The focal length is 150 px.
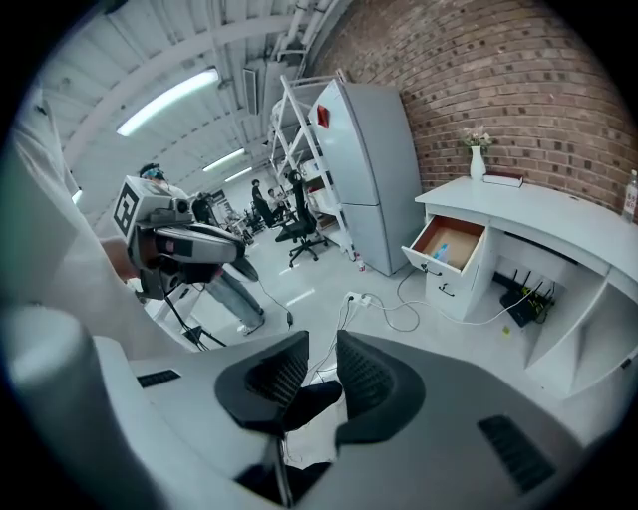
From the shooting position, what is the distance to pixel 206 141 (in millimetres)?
2728

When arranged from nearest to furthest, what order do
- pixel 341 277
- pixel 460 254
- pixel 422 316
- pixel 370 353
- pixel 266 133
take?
1. pixel 370 353
2. pixel 460 254
3. pixel 422 316
4. pixel 341 277
5. pixel 266 133

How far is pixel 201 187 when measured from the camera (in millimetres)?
4400

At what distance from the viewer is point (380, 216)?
1099mm

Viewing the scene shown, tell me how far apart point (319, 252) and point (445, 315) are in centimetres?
183.8

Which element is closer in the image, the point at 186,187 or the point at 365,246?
the point at 365,246

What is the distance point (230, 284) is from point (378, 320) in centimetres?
133.6

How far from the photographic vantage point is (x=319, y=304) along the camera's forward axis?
1.483 meters

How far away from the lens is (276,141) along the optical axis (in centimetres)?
234.3

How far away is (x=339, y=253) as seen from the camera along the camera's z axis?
84.34 inches

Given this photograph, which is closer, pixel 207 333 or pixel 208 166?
pixel 207 333

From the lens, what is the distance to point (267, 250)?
11.201 feet

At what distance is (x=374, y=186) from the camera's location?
39.01 inches

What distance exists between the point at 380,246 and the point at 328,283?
28.62 inches

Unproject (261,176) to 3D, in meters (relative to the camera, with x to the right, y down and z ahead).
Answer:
(-2.277, -3.031, 5.168)

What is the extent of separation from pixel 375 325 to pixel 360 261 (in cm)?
73.9

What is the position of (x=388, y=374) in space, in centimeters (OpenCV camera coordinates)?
(3.4, 6.0, 6.1)
